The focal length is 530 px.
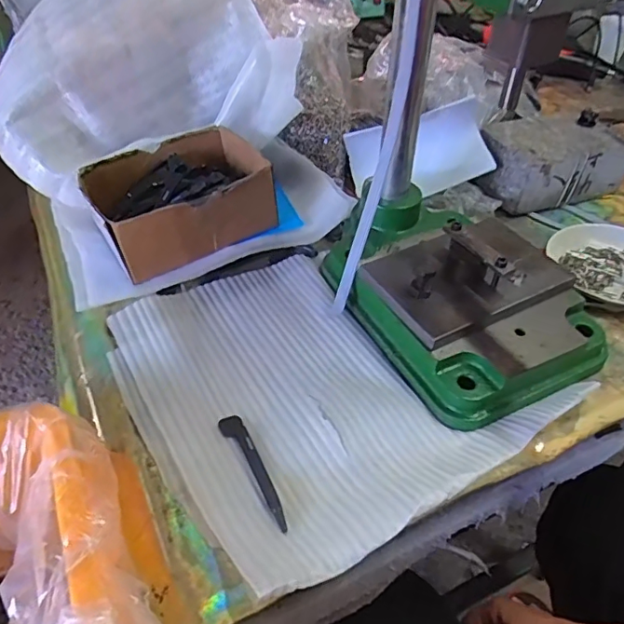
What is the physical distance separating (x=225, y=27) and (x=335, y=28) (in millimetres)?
113

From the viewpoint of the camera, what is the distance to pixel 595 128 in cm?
58.7

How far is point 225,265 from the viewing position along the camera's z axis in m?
0.506

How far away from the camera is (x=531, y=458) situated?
366 millimetres

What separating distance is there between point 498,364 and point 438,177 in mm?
269

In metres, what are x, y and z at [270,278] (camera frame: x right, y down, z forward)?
(-0.039, -0.031, 0.498)

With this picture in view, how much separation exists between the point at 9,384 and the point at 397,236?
35.09 inches

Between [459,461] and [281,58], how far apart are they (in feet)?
1.328

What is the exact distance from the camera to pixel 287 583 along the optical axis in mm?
295

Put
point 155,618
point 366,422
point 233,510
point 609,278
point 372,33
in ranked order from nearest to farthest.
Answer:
point 155,618
point 233,510
point 366,422
point 609,278
point 372,33

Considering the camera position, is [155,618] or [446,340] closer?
[155,618]

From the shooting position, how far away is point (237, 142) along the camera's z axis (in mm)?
537

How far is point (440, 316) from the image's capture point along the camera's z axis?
1.325 ft

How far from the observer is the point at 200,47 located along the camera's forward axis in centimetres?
55.5

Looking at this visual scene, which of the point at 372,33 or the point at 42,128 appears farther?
the point at 372,33

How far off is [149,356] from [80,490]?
0.437 ft

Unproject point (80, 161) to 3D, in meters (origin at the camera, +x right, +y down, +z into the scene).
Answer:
(-0.240, -0.156, 0.554)

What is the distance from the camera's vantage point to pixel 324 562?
0.309 meters

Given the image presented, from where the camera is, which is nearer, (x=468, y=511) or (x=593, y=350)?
(x=468, y=511)

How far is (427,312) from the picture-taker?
407 millimetres

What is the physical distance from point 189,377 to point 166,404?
2.9 centimetres

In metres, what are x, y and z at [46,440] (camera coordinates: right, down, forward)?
(-0.170, 0.082, 0.342)

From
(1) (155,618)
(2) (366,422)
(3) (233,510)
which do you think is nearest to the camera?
(1) (155,618)
